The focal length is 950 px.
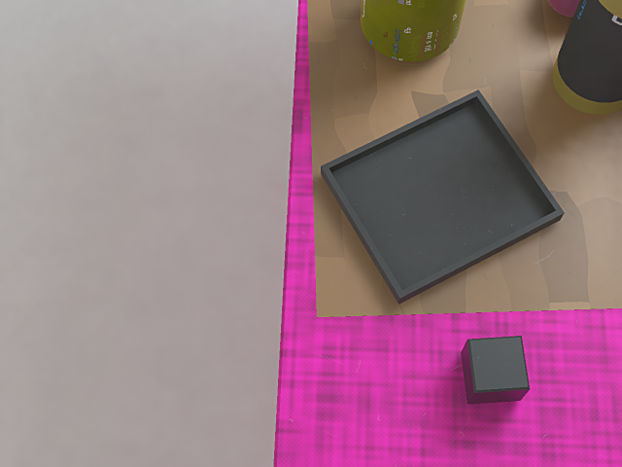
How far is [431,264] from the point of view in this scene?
569mm

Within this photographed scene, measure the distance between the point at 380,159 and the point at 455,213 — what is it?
2.29 inches

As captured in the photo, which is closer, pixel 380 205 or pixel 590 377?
pixel 590 377

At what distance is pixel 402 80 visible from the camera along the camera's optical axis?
2.040ft

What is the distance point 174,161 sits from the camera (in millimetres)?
1386

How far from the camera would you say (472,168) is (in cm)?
59.3

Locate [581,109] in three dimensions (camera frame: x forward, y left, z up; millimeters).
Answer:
(609, -173, 79)

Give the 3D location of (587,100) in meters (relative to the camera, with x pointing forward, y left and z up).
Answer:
(0.598, -0.174, 0.083)

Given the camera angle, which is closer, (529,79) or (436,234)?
(436,234)

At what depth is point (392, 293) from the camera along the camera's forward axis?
1.855ft

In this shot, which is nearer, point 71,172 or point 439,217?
point 439,217

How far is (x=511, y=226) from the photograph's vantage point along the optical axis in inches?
22.74

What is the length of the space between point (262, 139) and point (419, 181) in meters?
0.826

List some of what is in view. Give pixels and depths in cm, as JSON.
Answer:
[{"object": "tray", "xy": [440, 195], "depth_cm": 58.6}]

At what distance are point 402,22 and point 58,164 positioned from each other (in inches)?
35.81

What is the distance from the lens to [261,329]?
4.222 ft

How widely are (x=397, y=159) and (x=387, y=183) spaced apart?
18 millimetres

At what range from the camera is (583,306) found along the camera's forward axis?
0.561 m
